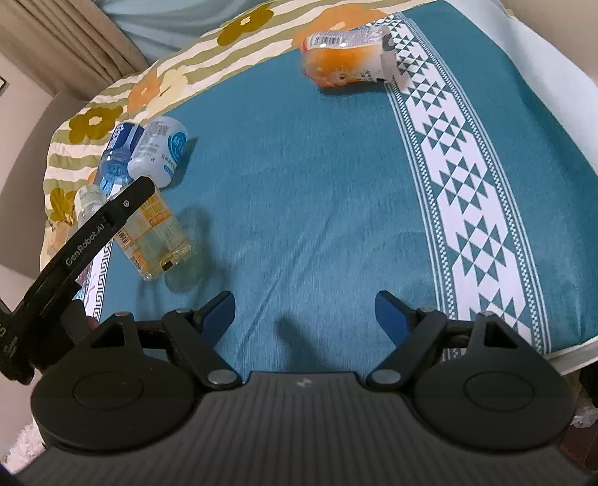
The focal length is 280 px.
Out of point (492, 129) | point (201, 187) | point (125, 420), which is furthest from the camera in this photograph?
point (201, 187)

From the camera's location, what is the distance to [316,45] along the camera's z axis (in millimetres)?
213

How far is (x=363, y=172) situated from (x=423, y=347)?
0.530 feet

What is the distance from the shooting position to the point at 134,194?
6.64 inches

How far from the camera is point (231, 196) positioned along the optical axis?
0.260 metres

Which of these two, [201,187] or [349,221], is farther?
[201,187]

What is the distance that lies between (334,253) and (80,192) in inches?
16.15

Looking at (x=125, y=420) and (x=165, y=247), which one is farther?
(x=165, y=247)

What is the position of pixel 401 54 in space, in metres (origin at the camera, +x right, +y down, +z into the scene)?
(0.108, -0.193, 0.243)

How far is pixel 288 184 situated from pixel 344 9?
774 mm

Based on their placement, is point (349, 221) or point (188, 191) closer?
point (349, 221)

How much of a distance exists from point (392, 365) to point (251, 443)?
0.040m

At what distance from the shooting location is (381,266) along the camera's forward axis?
0.582 feet

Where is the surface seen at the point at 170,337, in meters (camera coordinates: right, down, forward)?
(-0.040, 0.032, 0.074)

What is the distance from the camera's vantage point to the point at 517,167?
0.155 m

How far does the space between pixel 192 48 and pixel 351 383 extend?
4.301 feet

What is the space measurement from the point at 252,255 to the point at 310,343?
0.087 metres

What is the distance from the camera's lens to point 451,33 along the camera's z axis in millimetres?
227

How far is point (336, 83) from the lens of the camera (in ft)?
0.791

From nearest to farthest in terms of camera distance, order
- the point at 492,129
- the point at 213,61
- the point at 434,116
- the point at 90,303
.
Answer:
the point at 492,129
the point at 434,116
the point at 90,303
the point at 213,61

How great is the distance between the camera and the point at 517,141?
0.525 ft

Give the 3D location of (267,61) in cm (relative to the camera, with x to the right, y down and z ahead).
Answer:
(-5.2, -24.8, 34.7)

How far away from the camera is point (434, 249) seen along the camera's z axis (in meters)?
0.166
